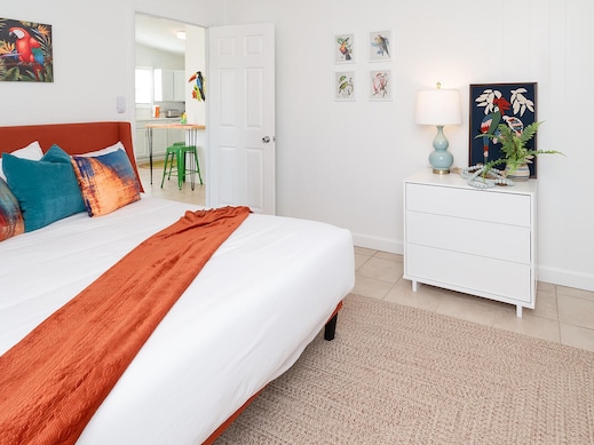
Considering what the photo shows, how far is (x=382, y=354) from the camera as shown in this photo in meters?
2.25

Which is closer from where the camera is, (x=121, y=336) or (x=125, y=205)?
(x=121, y=336)

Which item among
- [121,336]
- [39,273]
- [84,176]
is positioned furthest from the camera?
[84,176]

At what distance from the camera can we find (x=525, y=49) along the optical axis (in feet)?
9.87

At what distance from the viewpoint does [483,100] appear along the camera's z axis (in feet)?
10.4

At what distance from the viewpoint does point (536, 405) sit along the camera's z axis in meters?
1.81

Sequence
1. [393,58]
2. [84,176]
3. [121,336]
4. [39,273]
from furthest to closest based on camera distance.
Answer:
1. [393,58]
2. [84,176]
3. [39,273]
4. [121,336]

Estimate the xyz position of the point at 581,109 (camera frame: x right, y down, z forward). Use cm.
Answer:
(191, -76, 286)

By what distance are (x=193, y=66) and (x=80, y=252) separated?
569cm

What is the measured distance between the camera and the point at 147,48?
9.85m

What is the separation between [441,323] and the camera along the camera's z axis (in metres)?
2.58

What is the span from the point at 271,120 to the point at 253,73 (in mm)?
494

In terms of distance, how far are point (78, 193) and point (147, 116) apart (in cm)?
807

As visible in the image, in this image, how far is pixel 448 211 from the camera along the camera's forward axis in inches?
112

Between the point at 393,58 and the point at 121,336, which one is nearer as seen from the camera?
the point at 121,336

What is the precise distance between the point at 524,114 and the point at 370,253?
5.49ft

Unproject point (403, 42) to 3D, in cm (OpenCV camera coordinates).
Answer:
(87, -147, 357)

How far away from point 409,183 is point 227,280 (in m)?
1.80

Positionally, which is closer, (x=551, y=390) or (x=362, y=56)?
(x=551, y=390)

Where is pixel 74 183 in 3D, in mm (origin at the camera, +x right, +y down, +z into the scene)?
(-1260, -221, 2564)

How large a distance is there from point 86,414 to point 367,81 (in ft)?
11.3

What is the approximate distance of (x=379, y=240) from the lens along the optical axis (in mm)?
3977

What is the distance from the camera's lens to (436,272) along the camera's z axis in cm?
297
